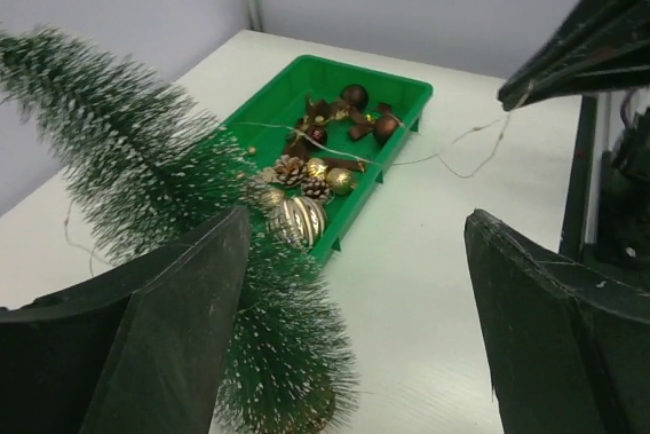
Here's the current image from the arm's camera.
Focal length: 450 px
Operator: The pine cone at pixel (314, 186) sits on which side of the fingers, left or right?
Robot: Aligning the TCP with the pine cone at pixel (314, 186) requires a shift to the left.
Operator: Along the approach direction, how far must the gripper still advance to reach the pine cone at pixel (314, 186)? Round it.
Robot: In the pointing direction, the distance still to close between the jaws and the pine cone at pixel (314, 186) is 11 inches.
